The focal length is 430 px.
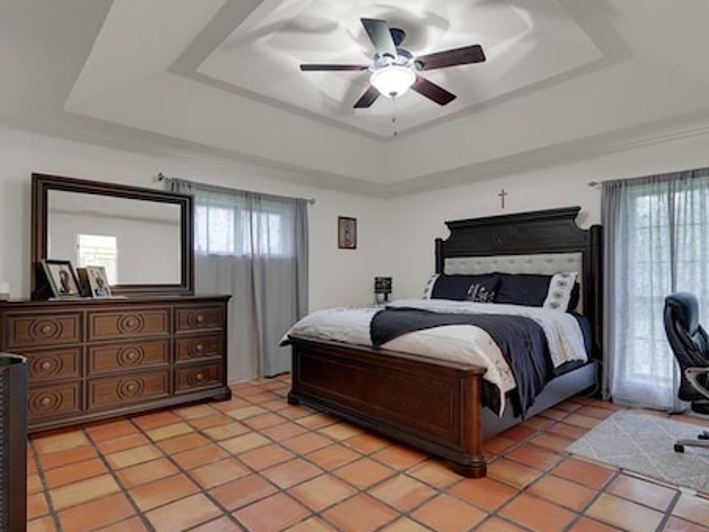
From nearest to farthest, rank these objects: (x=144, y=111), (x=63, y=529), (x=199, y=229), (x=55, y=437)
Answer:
(x=63, y=529), (x=55, y=437), (x=144, y=111), (x=199, y=229)

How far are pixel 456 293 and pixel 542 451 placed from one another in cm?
219

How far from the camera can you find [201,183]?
4.53 metres

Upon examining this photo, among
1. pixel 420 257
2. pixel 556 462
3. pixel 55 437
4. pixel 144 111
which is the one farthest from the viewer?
pixel 420 257

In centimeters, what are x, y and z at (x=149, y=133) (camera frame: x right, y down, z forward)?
(-178, -116, 396)

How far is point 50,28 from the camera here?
8.28ft

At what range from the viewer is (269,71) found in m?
3.84

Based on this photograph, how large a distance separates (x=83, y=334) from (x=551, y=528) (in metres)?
3.40

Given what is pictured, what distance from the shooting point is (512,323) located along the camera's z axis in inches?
114

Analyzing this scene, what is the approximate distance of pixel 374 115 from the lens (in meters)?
4.72

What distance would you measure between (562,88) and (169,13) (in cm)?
314

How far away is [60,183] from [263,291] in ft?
6.78

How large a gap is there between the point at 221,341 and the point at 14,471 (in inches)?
112

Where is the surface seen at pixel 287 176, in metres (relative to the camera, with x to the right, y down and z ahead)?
(-0.77, -1.07, 5.19)

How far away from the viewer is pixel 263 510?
2.14m

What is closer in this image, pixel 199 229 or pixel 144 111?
pixel 144 111

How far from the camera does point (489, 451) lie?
273 cm

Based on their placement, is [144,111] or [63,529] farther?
[144,111]

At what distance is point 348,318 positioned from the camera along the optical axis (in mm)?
3421

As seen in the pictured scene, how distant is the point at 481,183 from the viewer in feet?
16.8

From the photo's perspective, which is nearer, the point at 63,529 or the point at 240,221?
the point at 63,529

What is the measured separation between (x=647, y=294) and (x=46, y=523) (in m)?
4.41

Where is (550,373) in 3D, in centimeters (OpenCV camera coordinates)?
(145, 79, 300)
